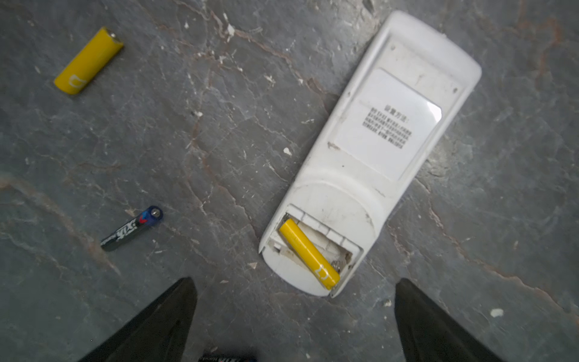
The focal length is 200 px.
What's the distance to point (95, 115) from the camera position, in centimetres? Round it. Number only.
13
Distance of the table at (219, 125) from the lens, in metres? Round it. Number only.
0.12
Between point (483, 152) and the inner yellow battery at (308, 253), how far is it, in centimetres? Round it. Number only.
12
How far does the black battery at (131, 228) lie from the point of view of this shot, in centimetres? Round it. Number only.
13
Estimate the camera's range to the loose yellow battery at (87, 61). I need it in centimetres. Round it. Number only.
12
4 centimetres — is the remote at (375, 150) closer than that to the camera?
No
